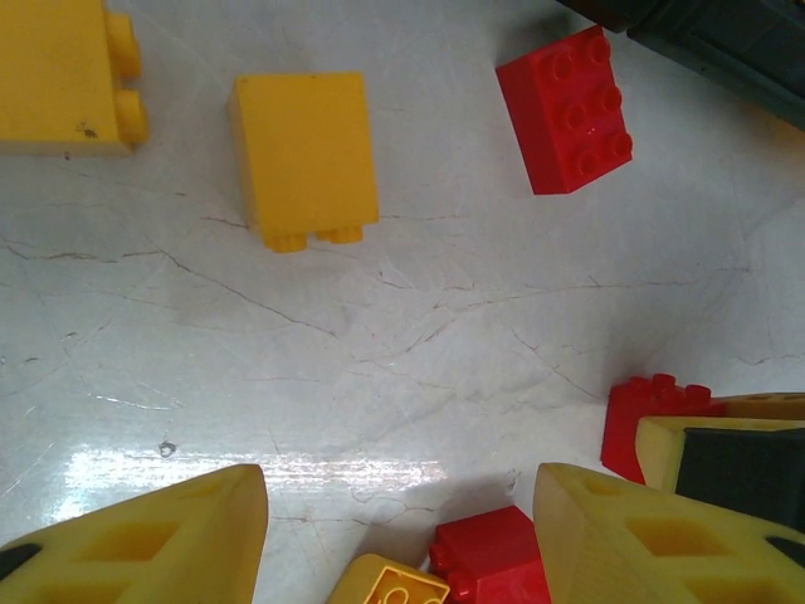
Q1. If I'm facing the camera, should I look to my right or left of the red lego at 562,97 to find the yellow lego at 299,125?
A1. right

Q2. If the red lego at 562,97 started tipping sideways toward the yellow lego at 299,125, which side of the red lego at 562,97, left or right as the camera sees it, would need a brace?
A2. left

